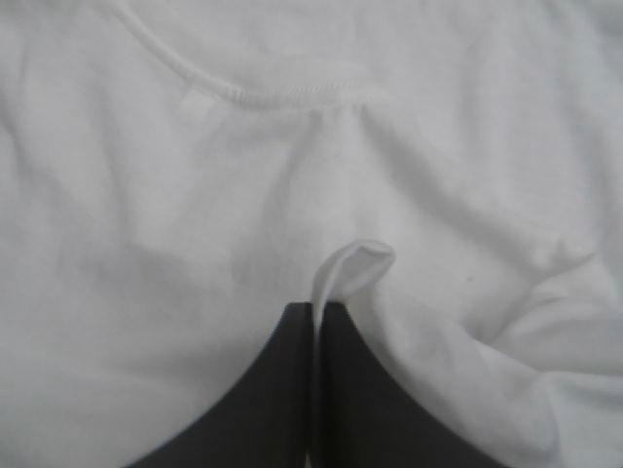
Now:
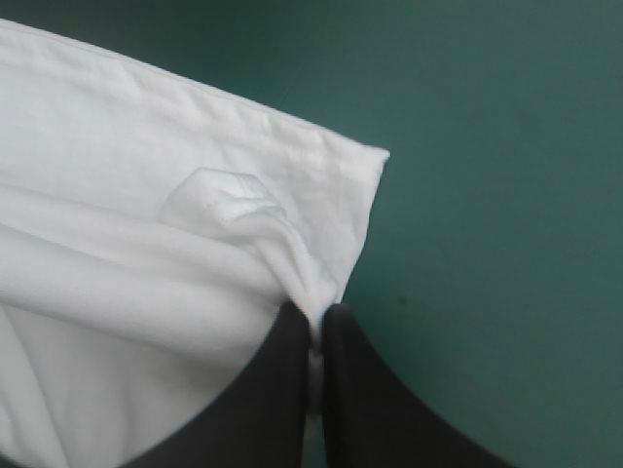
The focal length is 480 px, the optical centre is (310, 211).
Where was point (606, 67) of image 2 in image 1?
out of view
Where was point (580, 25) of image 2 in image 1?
out of view
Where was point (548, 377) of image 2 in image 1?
out of view
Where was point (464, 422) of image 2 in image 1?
out of view
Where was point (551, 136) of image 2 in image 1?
out of view
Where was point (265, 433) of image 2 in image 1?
on the gripper
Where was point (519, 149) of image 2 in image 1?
out of view
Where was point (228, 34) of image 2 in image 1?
out of view
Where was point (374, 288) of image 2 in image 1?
out of view
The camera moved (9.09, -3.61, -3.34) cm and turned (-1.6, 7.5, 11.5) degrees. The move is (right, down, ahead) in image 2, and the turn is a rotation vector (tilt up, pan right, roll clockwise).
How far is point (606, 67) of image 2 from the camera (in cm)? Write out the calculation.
Same point in image 1: out of view, so can't triangulate
Depth by eye ≈ 23.3 cm
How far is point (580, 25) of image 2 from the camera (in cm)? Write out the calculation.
Same point in image 1: out of view, so can't triangulate
Depth by eye ≈ 23.8 cm
